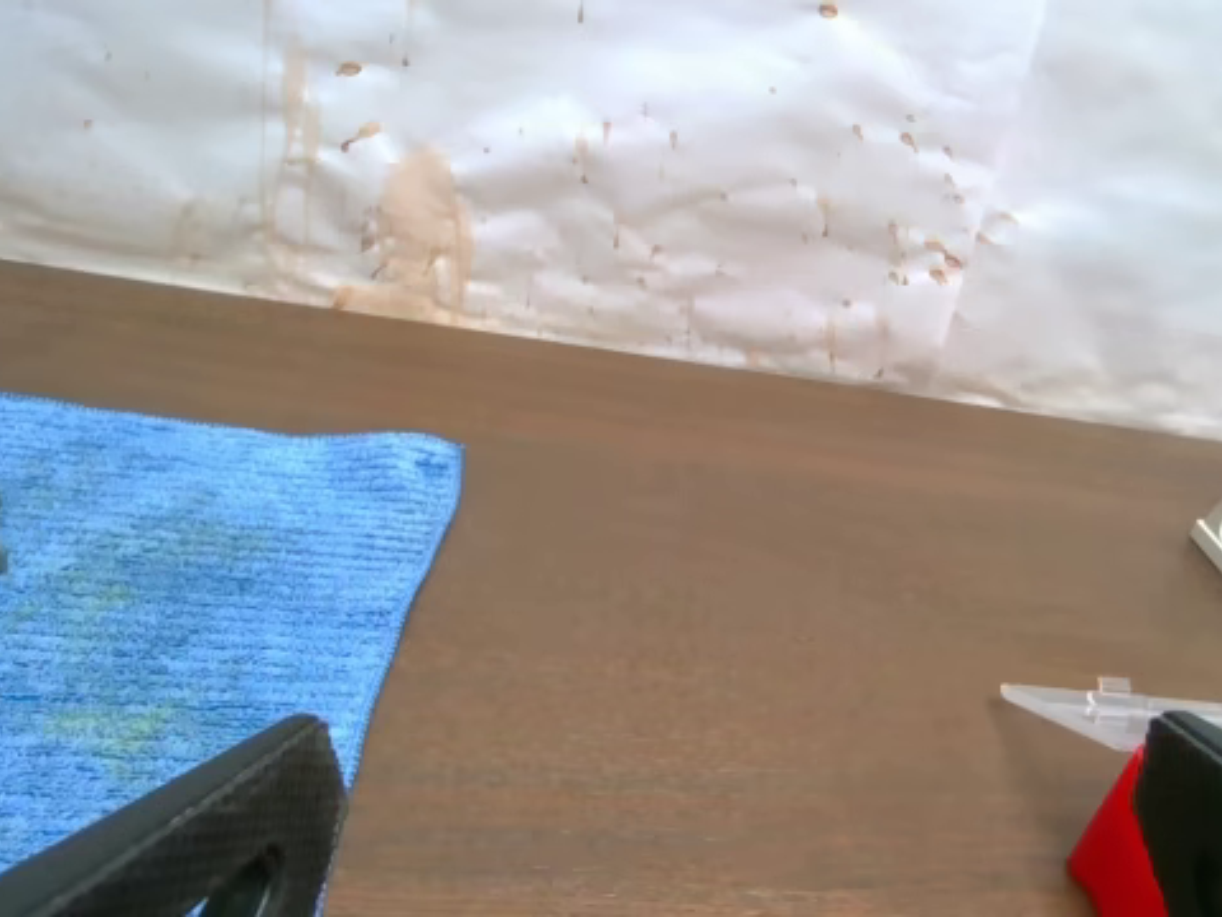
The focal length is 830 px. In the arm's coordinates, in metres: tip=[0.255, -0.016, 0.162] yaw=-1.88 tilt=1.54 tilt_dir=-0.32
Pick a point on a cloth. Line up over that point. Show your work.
Cloth: at (128, 612)
Spot straight below the gripper: below the image
Error right in the image ≈ -0.203 m
Error up in the image ≈ 0.161 m
Image right, in the arm's axes = (cos(yaw), sin(yaw)) = (cos(-1.88), sin(-1.88)) = (-0.304, -0.953)
Image up, in the arm's axes = (-sin(yaw), cos(yaw)) = (0.953, -0.304)
Move = error right × image right + error up × image up = -0.203 × (-0.304, -0.953) + 0.161 × (0.953, -0.304) = (0.215, 0.145) m
Goal = tip + move = (0.255, -0.016) + (0.215, 0.145) = (0.470, 0.129) m
Length of the move = √(0.215² + 0.145²) = 0.259 m
Lined up to begin with (within 0.02 m)? 0.259 ≥ 0.02, so no
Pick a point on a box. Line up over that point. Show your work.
Box: at (1113, 846)
Spot straight below the gripper: below the image
Error right in the image ≈ 0.156 m
Error up in the image ≈ 0.119 m
Image right, in the arm's axes = (cos(yaw), sin(yaw)) = (cos(-1.88), sin(-1.88)) = (-0.304, -0.953)
Image up, in the arm's axes = (-sin(yaw), cos(yaw)) = (0.953, -0.304)
Move = error right × image right + error up × image up = 0.156 × (-0.304, -0.953) + 0.119 × (0.953, -0.304) = (0.066, -0.185) m
Goal = tip + move = (0.255, -0.016) + (0.066, -0.185) = (0.321, -0.201) m
Length of the move = √(0.066² + (-0.185)²) = 0.196 m
Lined up to begin with (within 0.02 m)? 0.196 ≥ 0.02, so no
